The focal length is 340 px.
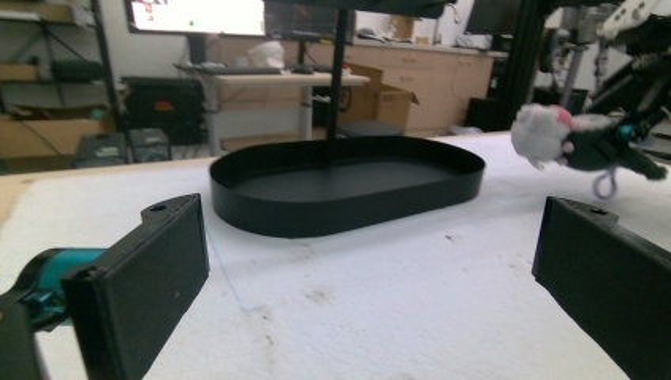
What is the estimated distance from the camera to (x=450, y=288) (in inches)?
8.50

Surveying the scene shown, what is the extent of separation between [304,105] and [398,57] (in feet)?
4.28

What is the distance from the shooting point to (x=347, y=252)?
247mm

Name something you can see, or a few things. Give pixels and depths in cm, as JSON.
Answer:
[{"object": "tray", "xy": [348, 186], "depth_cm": 36.3}, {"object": "plush toy", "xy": [553, 138], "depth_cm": 33.5}]

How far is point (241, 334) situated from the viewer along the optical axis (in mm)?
172

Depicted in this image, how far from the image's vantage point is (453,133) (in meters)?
2.52

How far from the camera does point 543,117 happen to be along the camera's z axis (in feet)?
1.09

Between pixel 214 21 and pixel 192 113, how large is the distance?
1.18 m

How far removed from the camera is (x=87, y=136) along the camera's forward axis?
1.49 meters

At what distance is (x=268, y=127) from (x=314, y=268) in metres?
1.88

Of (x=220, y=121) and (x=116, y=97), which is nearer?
(x=220, y=121)

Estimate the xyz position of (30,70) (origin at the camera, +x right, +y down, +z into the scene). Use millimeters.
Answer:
(-1947, -761, 2177)

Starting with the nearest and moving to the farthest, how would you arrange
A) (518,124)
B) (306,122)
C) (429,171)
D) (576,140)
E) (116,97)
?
(576,140)
(518,124)
(429,171)
(306,122)
(116,97)

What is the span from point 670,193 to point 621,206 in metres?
0.11

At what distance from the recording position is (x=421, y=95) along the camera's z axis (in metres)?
3.20

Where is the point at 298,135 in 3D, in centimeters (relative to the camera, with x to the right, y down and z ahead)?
(-24.0, -34.8, 220.0)

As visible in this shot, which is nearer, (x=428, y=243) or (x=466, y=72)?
(x=428, y=243)

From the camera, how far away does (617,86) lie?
0.35m
